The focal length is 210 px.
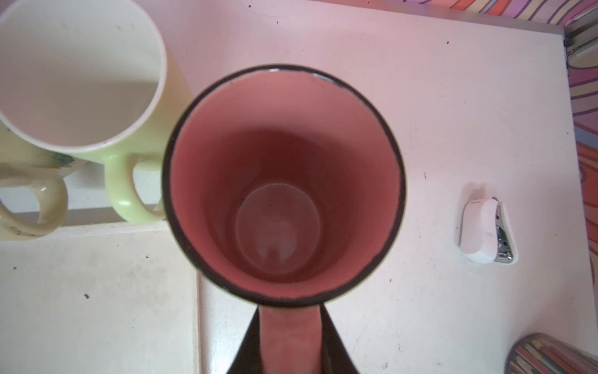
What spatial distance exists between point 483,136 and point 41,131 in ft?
1.236

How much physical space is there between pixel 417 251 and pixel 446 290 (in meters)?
0.048

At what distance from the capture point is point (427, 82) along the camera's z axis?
24.2 cm

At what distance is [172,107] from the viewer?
11.5cm

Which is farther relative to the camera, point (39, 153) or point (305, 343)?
point (39, 153)

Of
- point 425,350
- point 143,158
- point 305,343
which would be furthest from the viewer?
point 425,350

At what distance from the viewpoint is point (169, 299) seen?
18.6 centimetres

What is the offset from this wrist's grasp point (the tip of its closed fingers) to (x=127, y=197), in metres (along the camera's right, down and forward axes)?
(-0.082, -0.045, 0.015)

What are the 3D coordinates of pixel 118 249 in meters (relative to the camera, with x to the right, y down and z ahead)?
(-0.149, 0.052, 0.185)

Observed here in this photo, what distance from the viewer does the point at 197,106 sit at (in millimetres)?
75

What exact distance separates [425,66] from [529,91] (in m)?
0.137

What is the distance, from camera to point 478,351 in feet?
0.705

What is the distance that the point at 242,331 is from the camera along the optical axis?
0.629ft

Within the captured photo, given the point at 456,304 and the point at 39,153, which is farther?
the point at 456,304

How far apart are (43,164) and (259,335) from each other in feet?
0.592

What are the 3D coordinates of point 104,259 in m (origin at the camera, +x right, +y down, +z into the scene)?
(-0.160, 0.060, 0.183)

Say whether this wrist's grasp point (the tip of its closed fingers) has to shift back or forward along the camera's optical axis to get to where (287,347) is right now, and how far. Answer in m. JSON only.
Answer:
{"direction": "back", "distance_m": 0.031}

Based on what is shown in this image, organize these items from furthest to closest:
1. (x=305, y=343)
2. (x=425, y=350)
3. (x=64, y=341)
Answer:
(x=425, y=350)
(x=64, y=341)
(x=305, y=343)

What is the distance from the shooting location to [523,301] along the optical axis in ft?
0.740

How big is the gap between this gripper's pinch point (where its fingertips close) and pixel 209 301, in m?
0.128

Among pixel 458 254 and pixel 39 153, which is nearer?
pixel 39 153

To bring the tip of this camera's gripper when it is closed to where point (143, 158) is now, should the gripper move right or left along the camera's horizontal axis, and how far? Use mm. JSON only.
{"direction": "left", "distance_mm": 83}

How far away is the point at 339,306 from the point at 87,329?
222mm

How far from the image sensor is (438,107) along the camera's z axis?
0.787 feet

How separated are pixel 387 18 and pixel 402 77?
0.070m

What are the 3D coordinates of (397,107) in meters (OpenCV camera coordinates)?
(0.124, -0.082, 0.234)

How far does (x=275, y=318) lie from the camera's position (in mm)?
67
